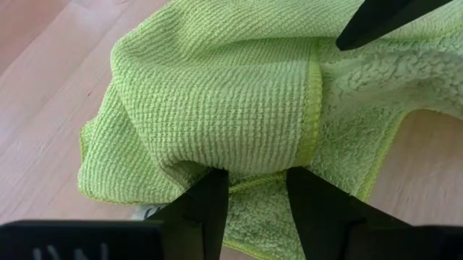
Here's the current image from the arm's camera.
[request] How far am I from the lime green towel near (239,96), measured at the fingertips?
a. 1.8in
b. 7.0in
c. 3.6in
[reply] a. 1.8in
